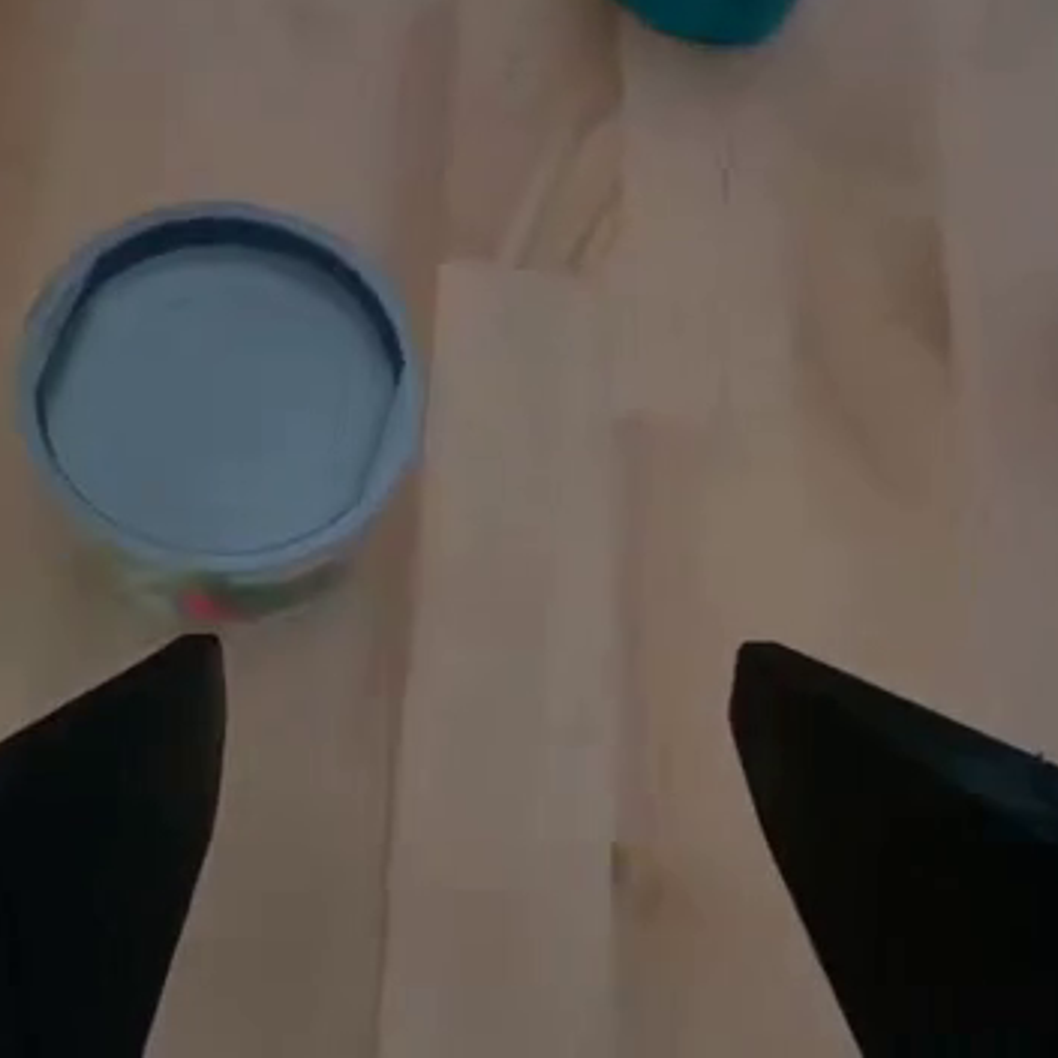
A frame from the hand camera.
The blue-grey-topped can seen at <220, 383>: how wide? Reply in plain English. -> The blue-grey-topped can seen at <220, 383> is roughly 6.5 centimeters across.
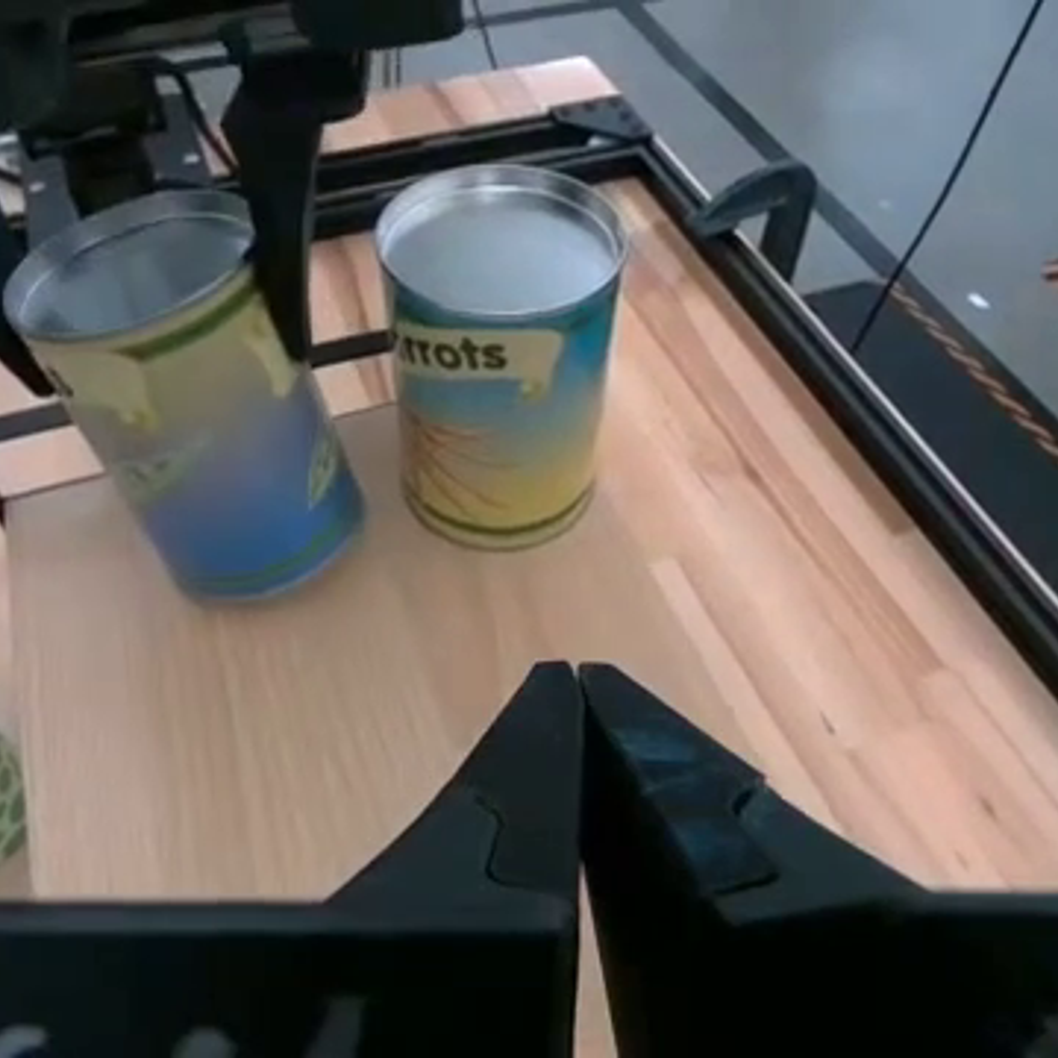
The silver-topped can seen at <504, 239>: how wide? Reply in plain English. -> The silver-topped can seen at <504, 239> is roughly 5.7 centimeters across.
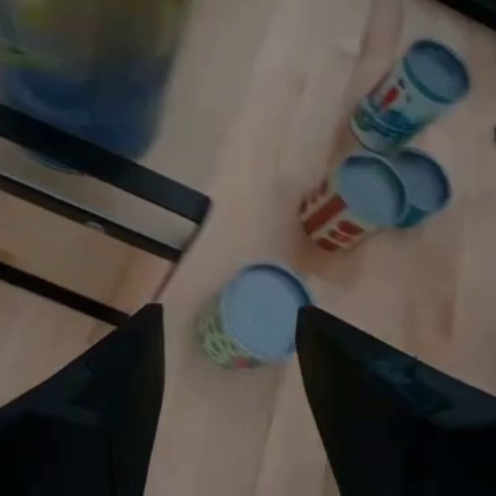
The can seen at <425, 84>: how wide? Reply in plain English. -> The can seen at <425, 84> is roughly 5.6 centimeters across.
